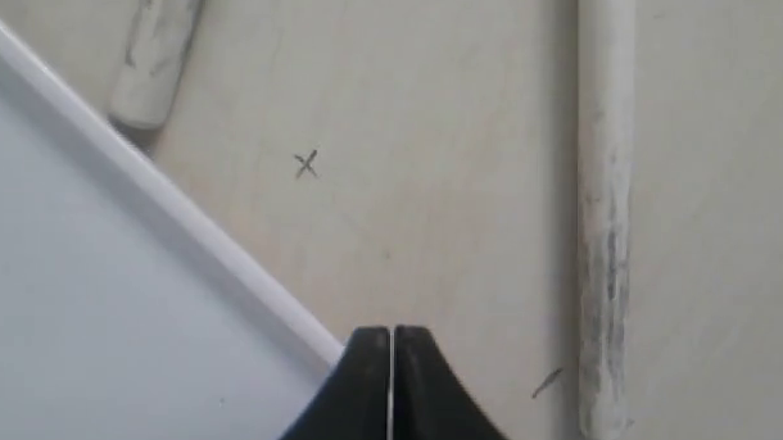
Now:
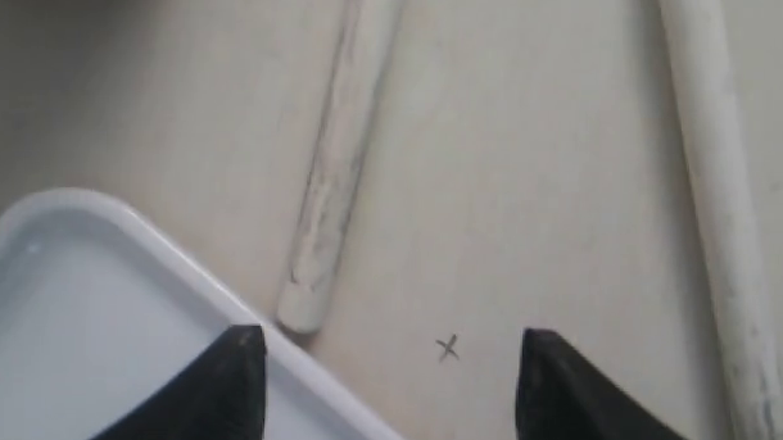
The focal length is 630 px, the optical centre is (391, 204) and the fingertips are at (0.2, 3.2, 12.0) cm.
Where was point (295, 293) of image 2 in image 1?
[131, 77]
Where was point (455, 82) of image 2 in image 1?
out of view
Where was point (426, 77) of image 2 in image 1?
out of view
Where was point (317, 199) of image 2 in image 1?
out of view
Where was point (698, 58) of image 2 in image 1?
out of view
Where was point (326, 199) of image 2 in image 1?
out of view
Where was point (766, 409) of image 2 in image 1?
[611, 238]
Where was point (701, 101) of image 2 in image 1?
out of view
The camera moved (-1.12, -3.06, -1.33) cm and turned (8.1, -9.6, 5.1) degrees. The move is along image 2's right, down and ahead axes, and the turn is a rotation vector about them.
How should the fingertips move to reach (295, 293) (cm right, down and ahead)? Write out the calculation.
In image 1: (131, 77)
Lens distortion: small
Without the rotation = (131, 77) rotated by (-8.1, 9.6, -5.1) degrees = (245, 189)
Shift in y = 189 − 293 = -104 px
Pixels from centre = 189 − 204 = -15 px
Depth = (focal length × move down − pixels from centre × move ahead) / shift = (630 × (-3.06) − (-15) × (-1.33)) / (-104) = (-1927.8 − 19.95) / (-104) = -1947.75 / (-104) = 18.7 cm
Right of the camera = (x − centre x) × depth / focal length = (295 − 391) × 18.7 / 630 = -2.8 cm
Down from the camera = (y − centre y) × depth / focal length = (293 − 204) × 18.7 / 630 = 2.6 cm
From the fingertips = (right, down, depth) − fingertips = (-2.8, 2.6, 18.7) − (0.2, 3.2, 12.0) = (-3.0, -0.6, 6.7) cm
Between the fingers? no
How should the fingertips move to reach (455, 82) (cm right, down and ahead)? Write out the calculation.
In image 1: out of view, so can't triangulate
Estimated depth ≈ 18.4 cm
Right of the camera = (x − centre x) × depth / focal length = (455 − 391) × 18.4 / 630 = 1.9 cm
Down from the camera = (y − centre y) × depth / focal length = (82 − 204) × 18.4 / 630 = -3.6 cm
From the fingertips = (right, down, depth) − fingertips = (1.9, -3.6, 18.4) − (0.2, 3.2, 12.0) = (1.7, -6.8, 6.4) cm
Between the fingers? no
